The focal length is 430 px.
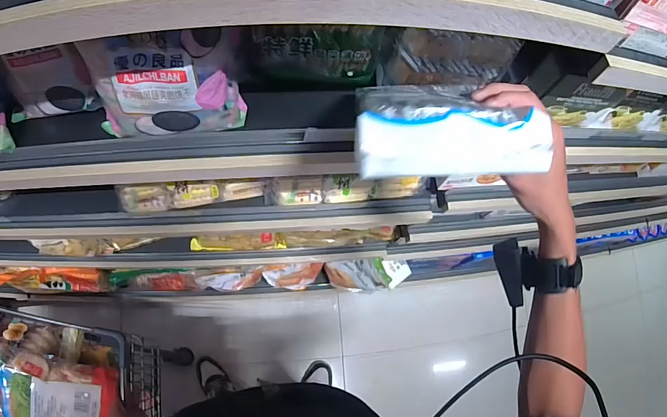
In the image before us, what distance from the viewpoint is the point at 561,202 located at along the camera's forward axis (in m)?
0.361

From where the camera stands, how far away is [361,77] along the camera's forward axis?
0.544 metres

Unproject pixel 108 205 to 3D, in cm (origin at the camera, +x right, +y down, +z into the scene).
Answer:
(-40.0, -0.3, 68.3)

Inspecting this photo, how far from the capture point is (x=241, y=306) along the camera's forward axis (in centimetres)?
143.7

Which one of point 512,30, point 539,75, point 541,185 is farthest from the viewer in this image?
point 539,75

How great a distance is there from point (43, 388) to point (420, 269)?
1098mm

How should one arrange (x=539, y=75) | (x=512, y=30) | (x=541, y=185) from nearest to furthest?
(x=512, y=30) < (x=541, y=185) < (x=539, y=75)

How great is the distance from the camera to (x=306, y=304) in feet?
4.911

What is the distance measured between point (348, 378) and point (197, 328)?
0.564 meters

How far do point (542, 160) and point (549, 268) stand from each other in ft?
0.420

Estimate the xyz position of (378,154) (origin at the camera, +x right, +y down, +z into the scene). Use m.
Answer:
(0.034, -0.040, 0.313)

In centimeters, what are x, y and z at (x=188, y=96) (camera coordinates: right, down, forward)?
(-14.3, -11.2, 39.7)

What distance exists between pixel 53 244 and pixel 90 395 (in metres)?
0.383

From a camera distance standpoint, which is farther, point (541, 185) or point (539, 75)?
point (539, 75)

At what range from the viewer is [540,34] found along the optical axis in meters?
0.302

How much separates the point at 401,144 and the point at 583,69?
10.29 inches

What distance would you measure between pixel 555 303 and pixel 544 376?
0.253 ft

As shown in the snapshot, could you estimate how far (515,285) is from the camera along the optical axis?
41.9 centimetres

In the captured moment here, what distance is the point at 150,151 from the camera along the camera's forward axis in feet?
1.587

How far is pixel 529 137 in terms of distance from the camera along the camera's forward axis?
305 mm

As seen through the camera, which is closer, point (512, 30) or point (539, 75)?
point (512, 30)

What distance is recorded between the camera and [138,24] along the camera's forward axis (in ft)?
0.802
